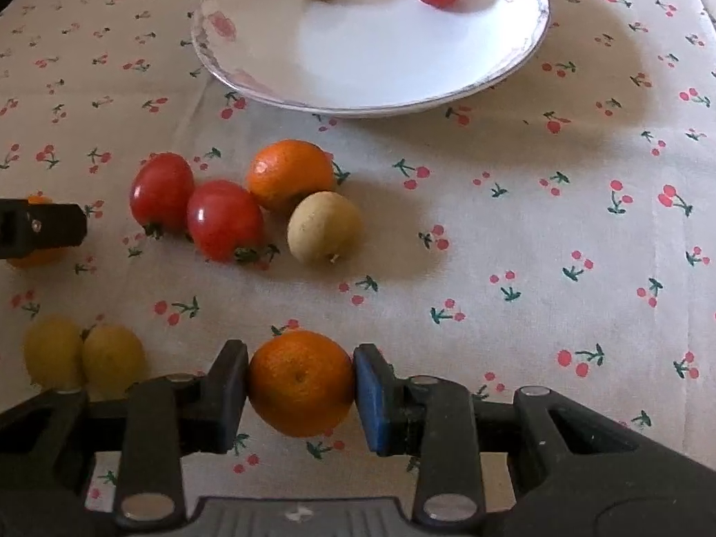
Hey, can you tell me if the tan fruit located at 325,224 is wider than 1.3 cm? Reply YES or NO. YES
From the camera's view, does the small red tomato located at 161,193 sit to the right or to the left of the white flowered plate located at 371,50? Left
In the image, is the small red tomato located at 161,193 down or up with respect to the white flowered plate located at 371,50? Down
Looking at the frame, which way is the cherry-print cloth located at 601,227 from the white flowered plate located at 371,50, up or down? Down
